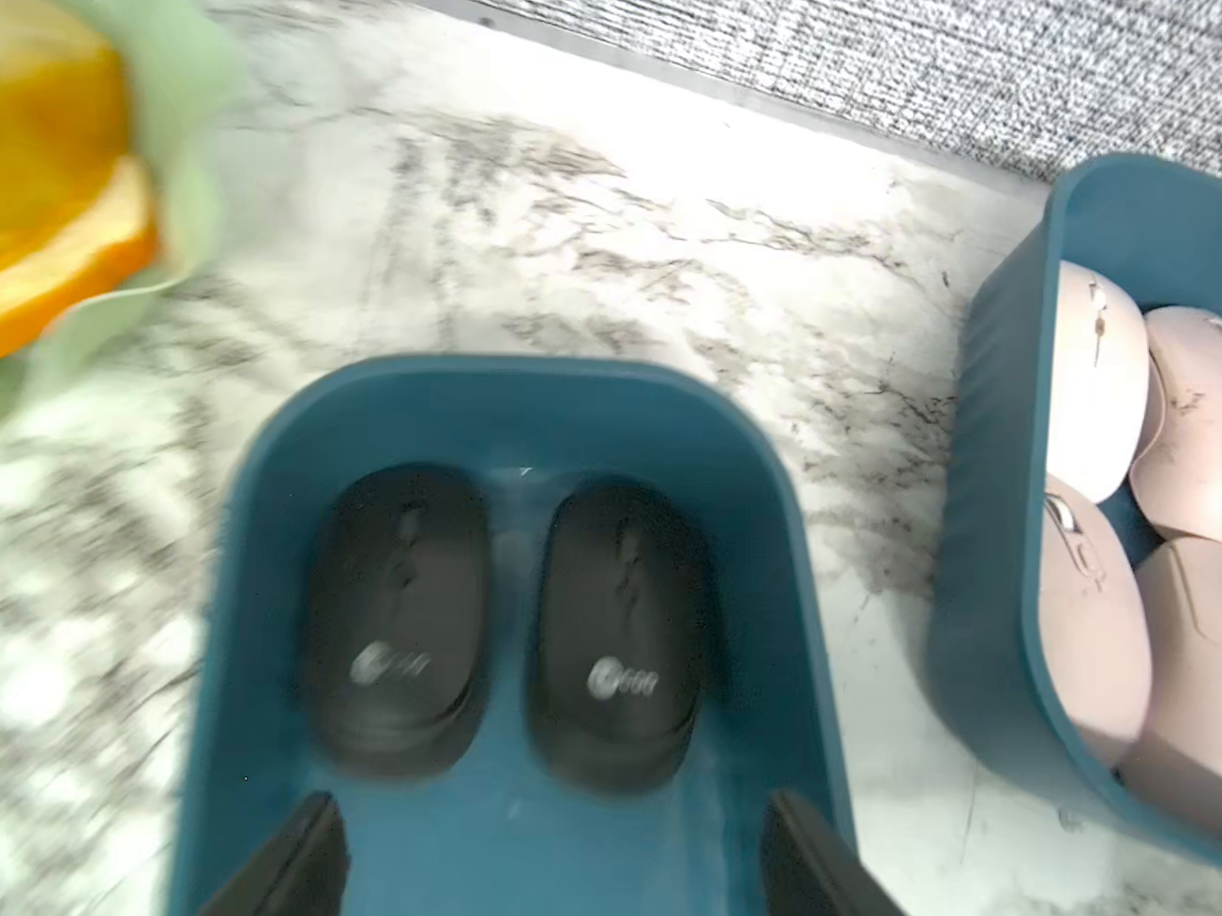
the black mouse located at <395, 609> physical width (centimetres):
5
